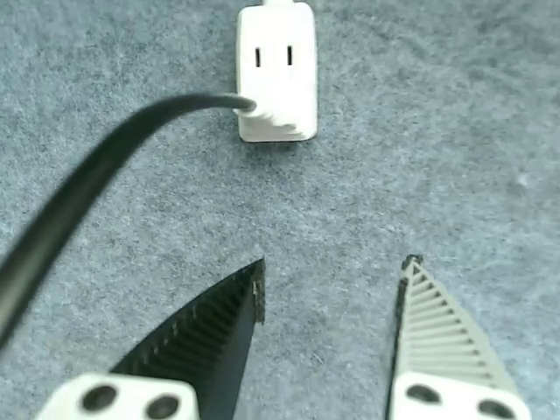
1. depth of the two-slot socket at pixel (276, 74)
Options: 0.65 m | 0.30 m | 0.07 m | 0.14 m
0.14 m
2. I'd like the distance from the camera to point (64, 108).
Options: 0.18 m | 0.40 m
0.18 m
3. point (530, 149) further than 0.4 m from cam
Options: No | Yes
No
4. Estimate how far from the lens point (468, 182) is.
Options: 0.16 m | 0.11 m
0.16 m
5. Compute the depth of point (203, 53) in camera coordinates.
Options: 0.17 m | 0.09 m
0.17 m
6. By how much does the camera's distance to point (298, 335) exceed its distance to point (339, 115)?
Options: 0.03 m | 0.04 m
0.03 m
